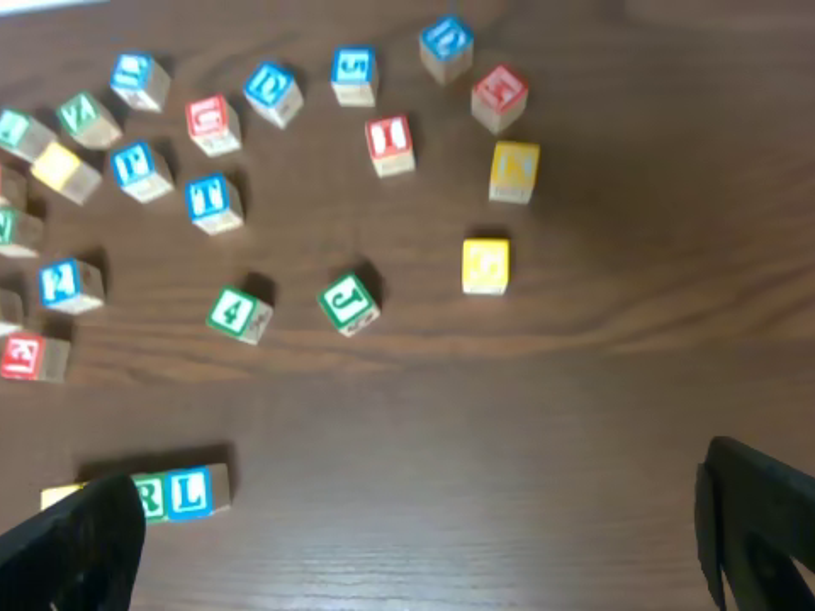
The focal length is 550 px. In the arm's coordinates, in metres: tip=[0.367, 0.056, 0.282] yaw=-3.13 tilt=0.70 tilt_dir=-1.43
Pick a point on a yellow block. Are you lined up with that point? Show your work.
Yellow block: pixel (486, 253)
Going straight down, the gripper lands at: (452, 464)
Error right in the image ≈ 0.027 m
Error up in the image ≈ 0.137 m
Image right, in the arm's axes = (cos(yaw), sin(yaw)) = (cos(-3.13), sin(-3.13)) = (-1.000, -0.012)
Image up, in the arm's axes = (-sin(yaw), cos(yaw)) = (0.012, -1.000)
Move = error right × image right + error up × image up = 0.027 × (-1.000, -0.012) + 0.137 × (0.012, -1.000) = (-0.025, -0.137) m
Goal = tip + move = (0.367, 0.056) + (-0.025, -0.137) = (0.342, -0.081) m
Distance to move = √((-0.025)² + (-0.137)²) = 0.139 m
Lined up (within 0.02 m)? 0.139 ≥ 0.02, so no
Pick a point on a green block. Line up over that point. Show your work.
Green block: pixel (158, 501)
Going straight down, the gripper lands at: (452, 464)
Error right in the image ≈ -0.192 m
Error up in the image ≈ -0.025 m
Image right, in the arm's axes = (cos(yaw), sin(yaw)) = (cos(-3.13), sin(-3.13)) = (-1.000, -0.012)
Image up, in the arm's axes = (-sin(yaw), cos(yaw)) = (0.012, -1.000)
Move = error right × image right + error up × image up = -0.192 × (-1.000, -0.012) + (-0.025) × (0.012, -1.000) = (0.192, 0.027) m
Goal = tip + move = (0.367, 0.056) + (0.192, 0.027) = (0.559, 0.083) m
Distance to move = √(0.192² + 0.027²) = 0.194 m
Lined up before the move (within 0.02 m)? 0.194 ≥ 0.02, so no
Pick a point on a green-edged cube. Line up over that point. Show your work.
Green-edged cube: pixel (347, 302)
Going straight down, the gripper lands at: (452, 464)
Error right in the image ≈ -0.068 m
Error up in the image ≈ 0.106 m
Image right, in the arm's axes = (cos(yaw), sin(yaw)) = (cos(-3.13), sin(-3.13)) = (-1.000, -0.012)
Image up, in the arm's axes = (-sin(yaw), cos(yaw)) = (0.012, -1.000)
Move = error right × image right + error up × image up = -0.068 × (-1.000, -0.012) + 0.106 × (0.012, -1.000) = (0.069, -0.105) m
Goal = tip + move = (0.367, 0.056) + (0.069, -0.105) = (0.436, -0.049) m
Distance to move = √(0.069² + (-0.105)²) = 0.126 m
Lined up before the move (within 0.02 m)? 0.126 ≥ 0.02, so no
